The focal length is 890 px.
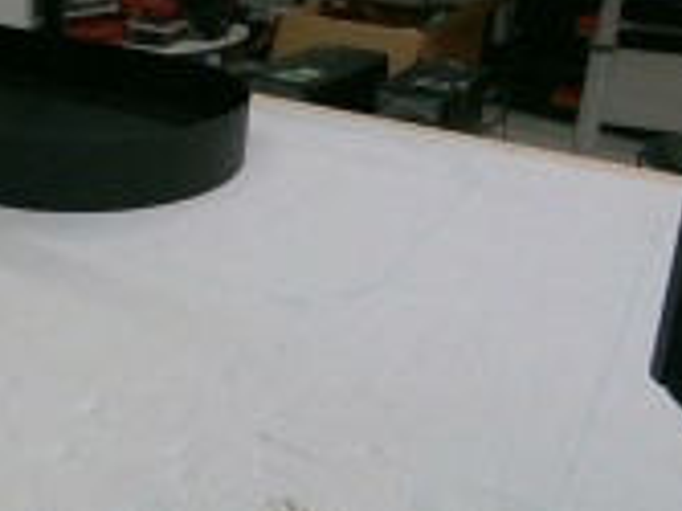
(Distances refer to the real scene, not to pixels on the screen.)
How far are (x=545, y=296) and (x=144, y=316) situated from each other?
0.130m

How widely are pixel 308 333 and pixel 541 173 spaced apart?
0.190 meters

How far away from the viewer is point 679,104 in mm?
1833

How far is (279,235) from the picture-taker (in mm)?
332

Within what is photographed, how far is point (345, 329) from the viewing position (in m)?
0.276

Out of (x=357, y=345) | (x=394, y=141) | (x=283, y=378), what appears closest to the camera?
(x=283, y=378)

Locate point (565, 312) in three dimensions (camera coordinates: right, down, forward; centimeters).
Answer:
(6.7, 1.7, 30.2)

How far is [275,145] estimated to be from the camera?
428mm

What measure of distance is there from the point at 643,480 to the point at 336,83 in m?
1.607

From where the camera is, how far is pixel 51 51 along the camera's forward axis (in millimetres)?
469

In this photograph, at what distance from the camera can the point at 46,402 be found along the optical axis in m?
0.221

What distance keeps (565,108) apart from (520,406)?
2.729 meters

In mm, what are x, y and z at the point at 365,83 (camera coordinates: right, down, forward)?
(46, -361, 1897)

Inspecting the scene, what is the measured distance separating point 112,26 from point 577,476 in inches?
113.13

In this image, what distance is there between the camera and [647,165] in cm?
113.5

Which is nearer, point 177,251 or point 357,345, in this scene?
point 357,345

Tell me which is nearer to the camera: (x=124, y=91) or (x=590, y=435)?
(x=590, y=435)

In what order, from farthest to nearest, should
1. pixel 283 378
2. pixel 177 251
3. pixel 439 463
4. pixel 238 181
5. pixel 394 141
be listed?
pixel 394 141 → pixel 238 181 → pixel 177 251 → pixel 283 378 → pixel 439 463

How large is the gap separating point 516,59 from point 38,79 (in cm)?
254.4

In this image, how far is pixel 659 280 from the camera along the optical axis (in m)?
0.333

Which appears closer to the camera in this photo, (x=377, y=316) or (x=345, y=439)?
(x=345, y=439)

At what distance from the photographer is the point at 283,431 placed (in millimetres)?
226

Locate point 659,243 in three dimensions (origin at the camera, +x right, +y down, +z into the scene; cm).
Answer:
(11.4, -0.6, 36.1)
